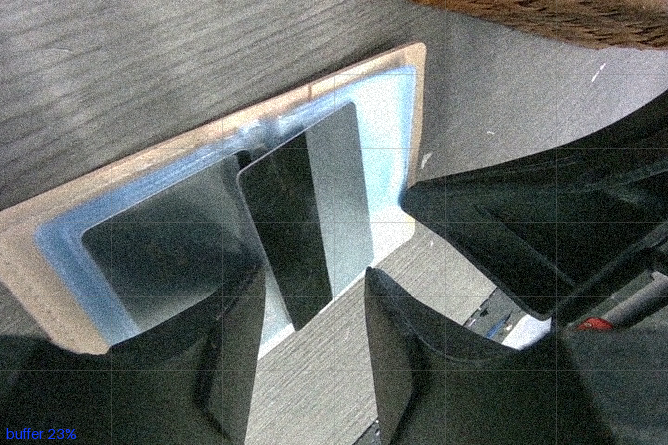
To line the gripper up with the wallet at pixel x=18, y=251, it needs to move seventy-two millimetres to the left.
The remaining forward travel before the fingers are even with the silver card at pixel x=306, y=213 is eighteen millimetres.
